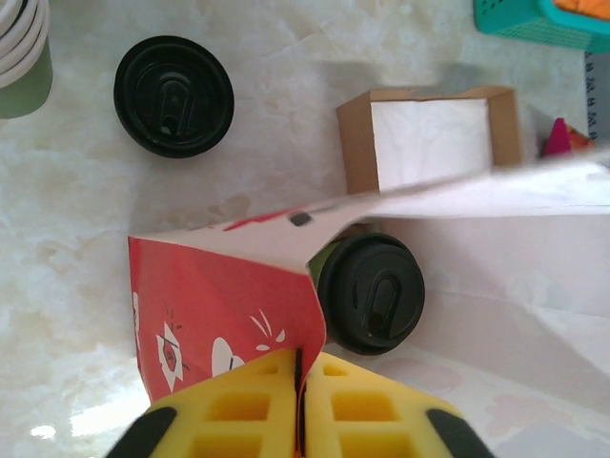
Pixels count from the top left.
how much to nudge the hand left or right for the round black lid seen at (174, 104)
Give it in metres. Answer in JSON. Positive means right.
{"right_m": -0.10}

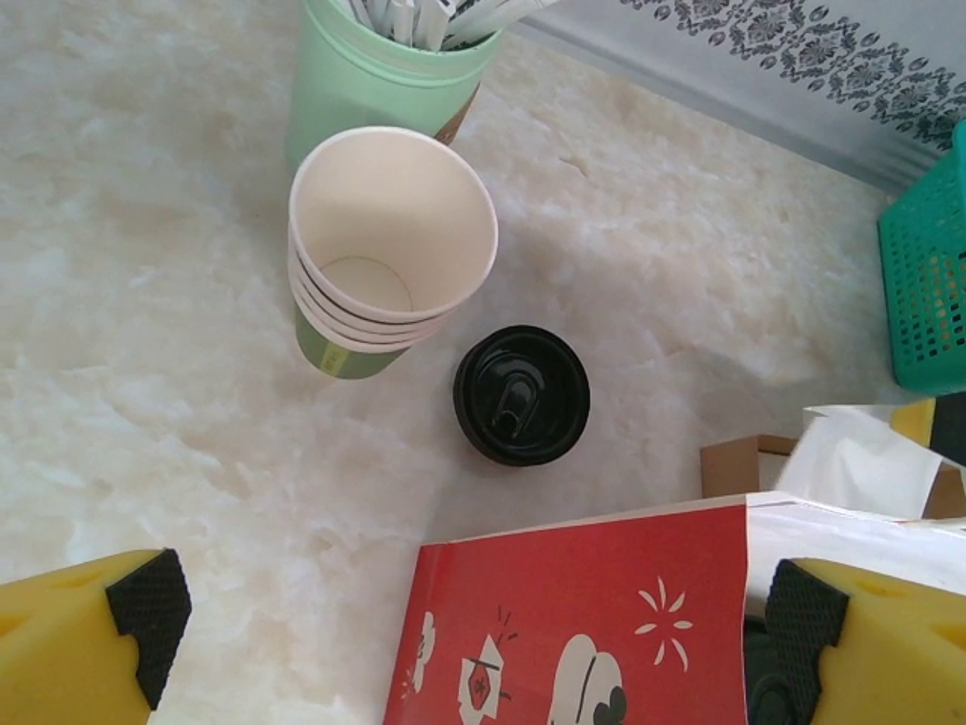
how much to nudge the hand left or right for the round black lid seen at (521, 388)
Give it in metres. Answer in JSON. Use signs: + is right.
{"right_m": 0.03}

